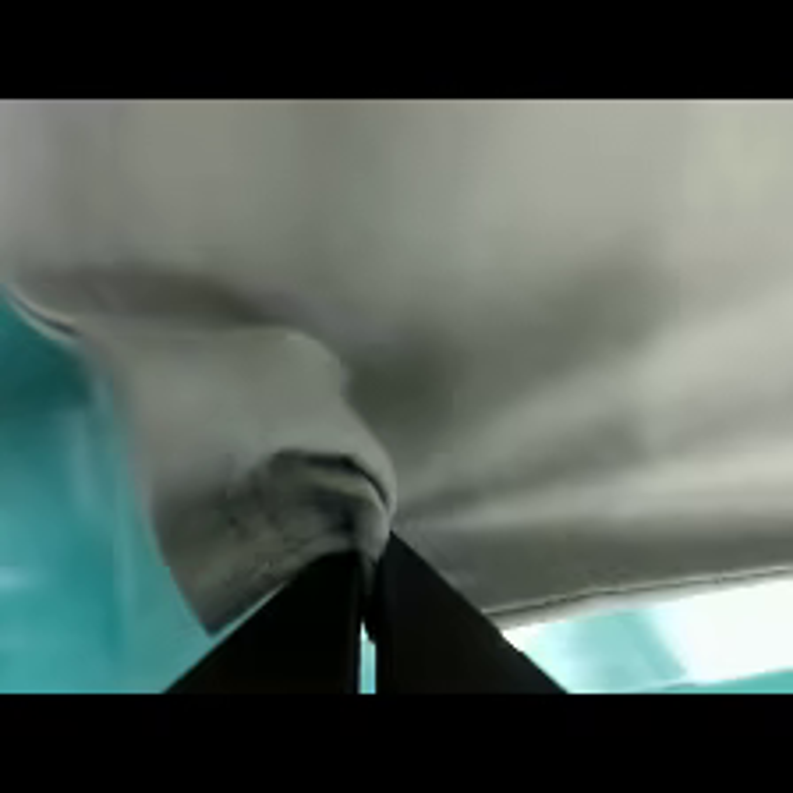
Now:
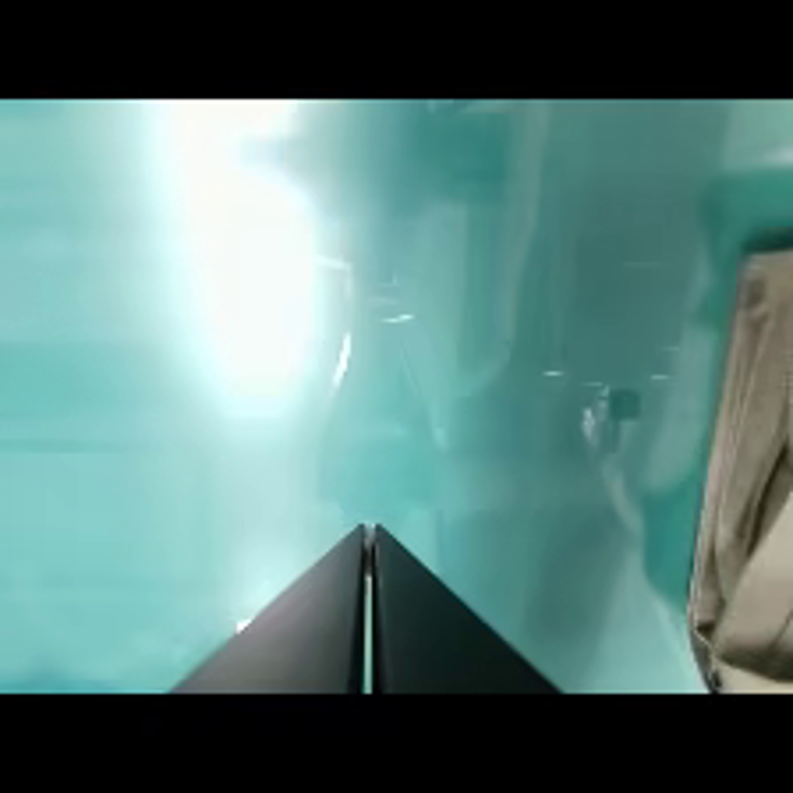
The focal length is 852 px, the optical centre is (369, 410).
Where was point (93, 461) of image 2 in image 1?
out of view
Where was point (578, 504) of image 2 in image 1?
out of view
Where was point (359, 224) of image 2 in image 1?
out of view
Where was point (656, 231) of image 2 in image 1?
out of view
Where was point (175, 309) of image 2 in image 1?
out of view
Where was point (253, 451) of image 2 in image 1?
out of view
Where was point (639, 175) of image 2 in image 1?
out of view
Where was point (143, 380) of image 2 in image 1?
out of view
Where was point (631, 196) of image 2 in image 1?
out of view
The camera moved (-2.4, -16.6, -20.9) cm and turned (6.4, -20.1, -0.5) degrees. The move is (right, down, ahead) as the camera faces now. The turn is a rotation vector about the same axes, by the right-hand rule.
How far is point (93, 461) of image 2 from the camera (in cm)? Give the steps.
Same point in image 1: out of view, so can't triangulate
Depth by eye ≈ 31.8 cm
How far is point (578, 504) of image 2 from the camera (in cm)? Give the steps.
Same point in image 1: out of view, so can't triangulate
Depth by eye ≈ 32.2 cm
